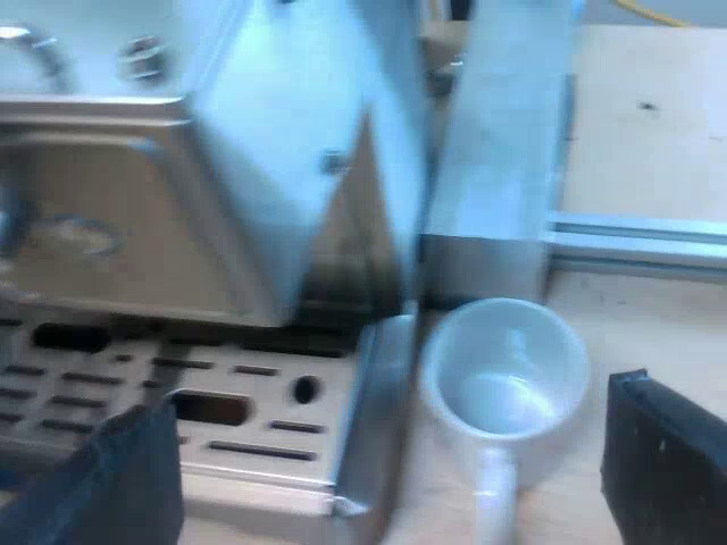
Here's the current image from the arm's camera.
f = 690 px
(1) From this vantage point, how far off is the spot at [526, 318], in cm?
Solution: About 38.4cm
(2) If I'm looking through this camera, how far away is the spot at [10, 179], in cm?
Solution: About 21.4cm
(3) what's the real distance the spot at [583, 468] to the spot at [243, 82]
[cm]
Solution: About 32.5cm
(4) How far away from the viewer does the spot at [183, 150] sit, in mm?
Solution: About 185mm
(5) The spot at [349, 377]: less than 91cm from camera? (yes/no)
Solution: Yes
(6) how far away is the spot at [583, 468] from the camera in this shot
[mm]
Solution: About 422mm
